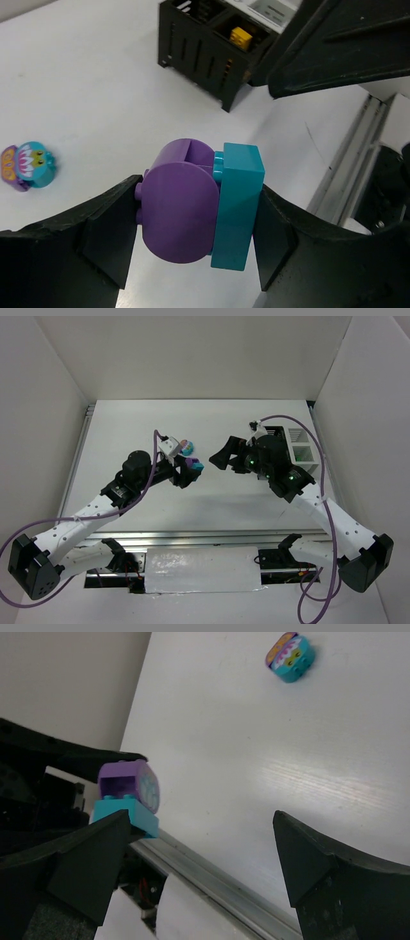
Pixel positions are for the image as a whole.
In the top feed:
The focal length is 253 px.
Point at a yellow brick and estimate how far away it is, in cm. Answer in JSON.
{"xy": [240, 35], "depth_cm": 44.5}
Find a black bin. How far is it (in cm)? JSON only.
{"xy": [205, 44], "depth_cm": 41.7}
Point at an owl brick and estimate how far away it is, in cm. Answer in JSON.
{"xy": [27, 165], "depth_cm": 34.8}
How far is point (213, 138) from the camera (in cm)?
46.5
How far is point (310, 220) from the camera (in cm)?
8.5
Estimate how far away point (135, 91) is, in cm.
48.5
